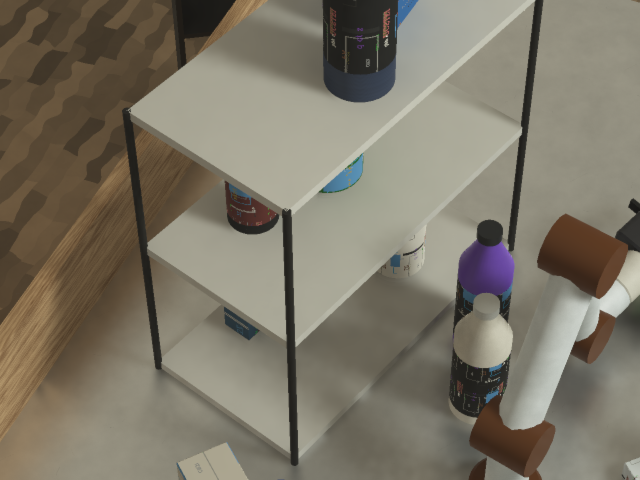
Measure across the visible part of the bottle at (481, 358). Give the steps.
Physical span ≈ 6.6 cm
Edge pixels: (452, 356), (509, 361)
Apparent span = √((509 − 452)² + (361 − 356)²) = 57 px
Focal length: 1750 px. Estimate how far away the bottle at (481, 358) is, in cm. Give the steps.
Distance = focal length × physical span / apparent span = 1750 × 6.6 / 57 = 202.6 cm
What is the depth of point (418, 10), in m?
1.91
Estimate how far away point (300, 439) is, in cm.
206.3
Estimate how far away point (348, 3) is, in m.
1.72
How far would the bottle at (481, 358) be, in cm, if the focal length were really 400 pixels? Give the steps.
Distance = focal length × physical span / apparent span = 400 × 6.6 / 57 = 46.3 cm
